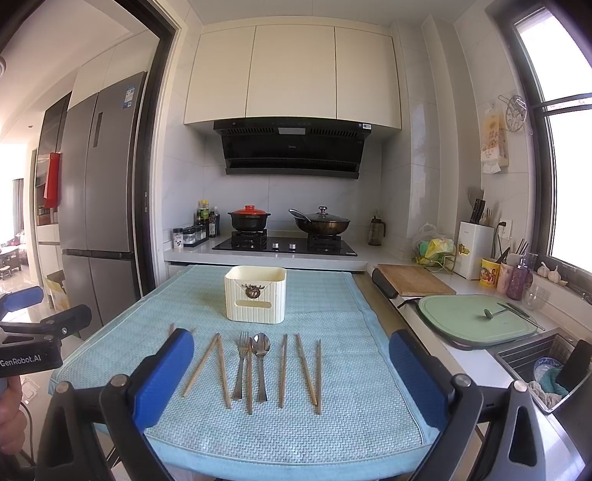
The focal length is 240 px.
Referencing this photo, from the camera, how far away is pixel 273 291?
0.597 m

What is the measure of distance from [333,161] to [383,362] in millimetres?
1263

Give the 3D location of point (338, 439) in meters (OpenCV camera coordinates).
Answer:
(0.067, 0.295, 0.258)

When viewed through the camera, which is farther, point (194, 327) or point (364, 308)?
point (364, 308)

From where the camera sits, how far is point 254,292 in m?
0.596

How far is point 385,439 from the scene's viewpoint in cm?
24.9

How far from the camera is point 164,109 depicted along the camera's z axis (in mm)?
933

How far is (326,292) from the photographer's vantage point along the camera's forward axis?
851 mm

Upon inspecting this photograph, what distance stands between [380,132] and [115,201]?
1589 millimetres

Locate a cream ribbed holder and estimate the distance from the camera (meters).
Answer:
(255, 294), 0.598 meters

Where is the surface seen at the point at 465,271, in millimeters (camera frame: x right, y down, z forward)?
(768, 122, 864)

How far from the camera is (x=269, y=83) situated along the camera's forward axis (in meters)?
1.134

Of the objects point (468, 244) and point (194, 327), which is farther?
point (468, 244)

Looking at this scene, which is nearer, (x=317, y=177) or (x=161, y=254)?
(x=161, y=254)

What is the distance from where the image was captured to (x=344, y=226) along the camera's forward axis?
1305 mm

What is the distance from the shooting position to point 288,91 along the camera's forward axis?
114.3 centimetres

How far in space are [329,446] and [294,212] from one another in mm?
954

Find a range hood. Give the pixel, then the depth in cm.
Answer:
[292,147], 139.7 cm

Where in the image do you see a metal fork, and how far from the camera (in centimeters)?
(241, 363), 43.7 centimeters

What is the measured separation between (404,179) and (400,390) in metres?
1.097
